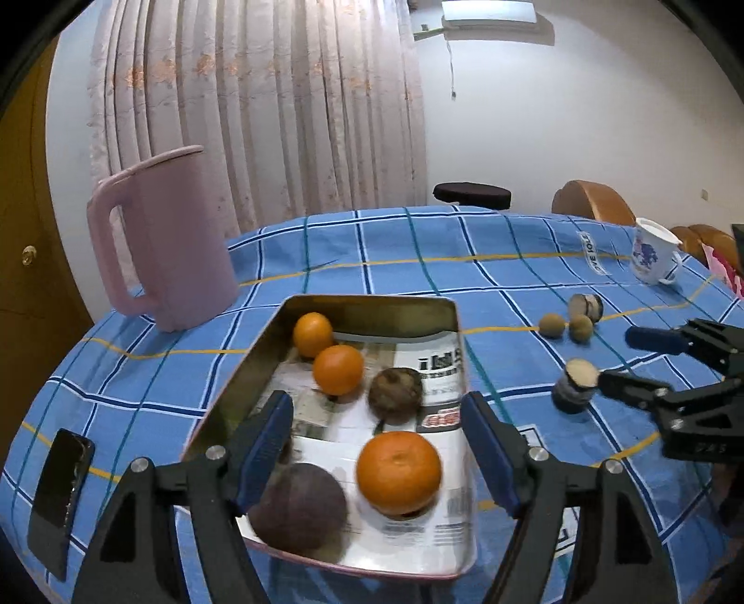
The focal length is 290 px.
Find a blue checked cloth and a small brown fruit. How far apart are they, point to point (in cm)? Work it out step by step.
Blue checked cloth: pixel (135, 389), depth: about 20.9 cm
Small brown fruit: pixel (396, 389), depth: about 18.2 cm
Gap in the image plane: about 25.9 cm
Depth gap = 20.9 - 18.2 = 2.7 cm
Distance = sqrt(gap in the image plane^2 + depth gap^2) = sqrt(25.9^2 + 2.7^2) = 26.0 cm
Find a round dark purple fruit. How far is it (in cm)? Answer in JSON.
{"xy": [303, 510], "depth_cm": 9.8}
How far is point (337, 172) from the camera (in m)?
1.389
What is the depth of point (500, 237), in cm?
39.0
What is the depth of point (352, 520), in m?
0.130
